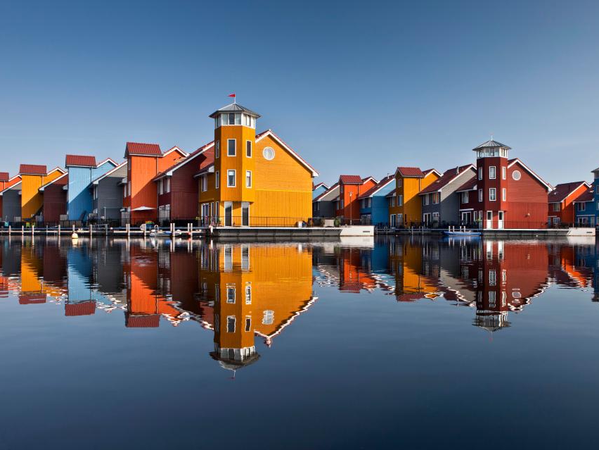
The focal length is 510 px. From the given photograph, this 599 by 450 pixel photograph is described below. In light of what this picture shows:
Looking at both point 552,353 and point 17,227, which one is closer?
point 552,353

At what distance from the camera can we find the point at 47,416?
4.72 meters

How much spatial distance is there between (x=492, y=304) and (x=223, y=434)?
8.14 m

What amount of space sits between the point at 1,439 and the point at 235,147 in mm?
50886

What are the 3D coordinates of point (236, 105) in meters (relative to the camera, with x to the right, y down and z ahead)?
(-6.64, -12.53, 54.17)

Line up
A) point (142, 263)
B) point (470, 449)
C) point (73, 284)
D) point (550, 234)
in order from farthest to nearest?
point (550, 234) > point (142, 263) > point (73, 284) > point (470, 449)

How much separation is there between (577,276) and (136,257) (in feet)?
62.0

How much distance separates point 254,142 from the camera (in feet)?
182

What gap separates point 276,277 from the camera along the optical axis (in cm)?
1587

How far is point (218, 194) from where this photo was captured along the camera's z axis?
54216mm

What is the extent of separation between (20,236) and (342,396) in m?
67.7

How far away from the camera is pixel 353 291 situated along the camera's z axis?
1330cm

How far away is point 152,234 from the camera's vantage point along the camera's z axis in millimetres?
56298

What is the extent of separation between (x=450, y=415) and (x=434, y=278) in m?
11.9

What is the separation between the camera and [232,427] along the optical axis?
14.6 feet

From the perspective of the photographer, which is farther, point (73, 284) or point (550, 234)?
point (550, 234)

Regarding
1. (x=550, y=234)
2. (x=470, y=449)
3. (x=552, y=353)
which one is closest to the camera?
(x=470, y=449)

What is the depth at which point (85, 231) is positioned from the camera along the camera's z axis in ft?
198

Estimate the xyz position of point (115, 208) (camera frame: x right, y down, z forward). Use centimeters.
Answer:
(-2406, -212, 6729)

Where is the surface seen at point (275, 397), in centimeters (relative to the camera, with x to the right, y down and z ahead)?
(-24, 174, 517)

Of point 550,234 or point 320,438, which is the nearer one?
point 320,438

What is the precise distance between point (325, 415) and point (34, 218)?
276ft

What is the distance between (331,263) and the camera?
884 inches
